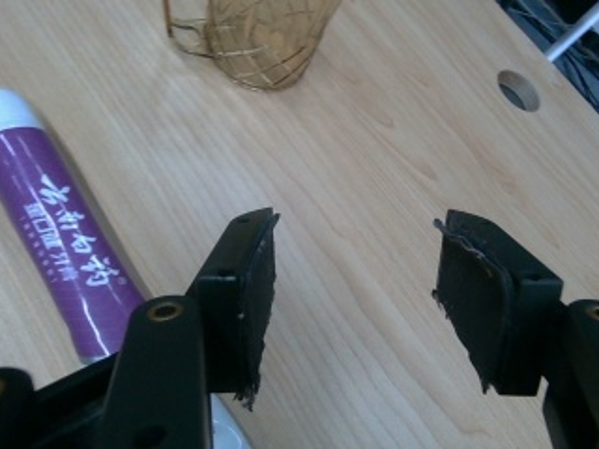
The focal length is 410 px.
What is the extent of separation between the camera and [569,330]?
0.211ft

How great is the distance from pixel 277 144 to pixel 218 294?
0.196 m

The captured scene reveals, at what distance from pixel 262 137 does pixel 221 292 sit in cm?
19.6

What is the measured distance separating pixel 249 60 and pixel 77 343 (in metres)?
0.181

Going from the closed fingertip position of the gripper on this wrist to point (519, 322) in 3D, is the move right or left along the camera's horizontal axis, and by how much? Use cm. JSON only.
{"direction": "right", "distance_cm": 2.5}

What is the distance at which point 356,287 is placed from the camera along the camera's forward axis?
0.233m

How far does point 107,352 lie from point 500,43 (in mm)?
434

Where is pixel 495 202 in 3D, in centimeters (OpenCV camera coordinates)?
(14.7, -1.6, 29.9)

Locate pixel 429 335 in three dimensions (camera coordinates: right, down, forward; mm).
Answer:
(76, 65, 234)

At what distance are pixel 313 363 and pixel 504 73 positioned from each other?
339mm

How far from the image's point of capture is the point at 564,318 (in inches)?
2.62

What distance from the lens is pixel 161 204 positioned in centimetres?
21.7

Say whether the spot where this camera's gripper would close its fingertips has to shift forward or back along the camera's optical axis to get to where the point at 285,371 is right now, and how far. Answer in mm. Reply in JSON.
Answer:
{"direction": "forward", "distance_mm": 89}

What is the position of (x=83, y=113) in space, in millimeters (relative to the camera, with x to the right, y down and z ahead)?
(-117, -61, 225)

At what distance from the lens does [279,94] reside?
276 mm

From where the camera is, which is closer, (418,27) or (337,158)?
(337,158)

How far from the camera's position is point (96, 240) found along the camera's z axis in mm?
176

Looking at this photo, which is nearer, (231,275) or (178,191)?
(231,275)

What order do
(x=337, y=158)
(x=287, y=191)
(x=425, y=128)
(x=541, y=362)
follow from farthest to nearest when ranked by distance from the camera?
(x=425, y=128)
(x=337, y=158)
(x=287, y=191)
(x=541, y=362)

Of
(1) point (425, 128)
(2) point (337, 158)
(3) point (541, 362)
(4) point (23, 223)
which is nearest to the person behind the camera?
(3) point (541, 362)

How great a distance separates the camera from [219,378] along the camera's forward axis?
0.250 ft

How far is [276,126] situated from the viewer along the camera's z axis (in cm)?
26.3

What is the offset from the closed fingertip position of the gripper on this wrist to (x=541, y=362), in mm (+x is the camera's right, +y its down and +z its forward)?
(30, 19, -40)

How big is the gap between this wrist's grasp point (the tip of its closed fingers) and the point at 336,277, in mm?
122

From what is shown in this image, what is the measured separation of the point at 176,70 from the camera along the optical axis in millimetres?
257

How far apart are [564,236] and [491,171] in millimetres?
77

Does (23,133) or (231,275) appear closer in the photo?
(231,275)
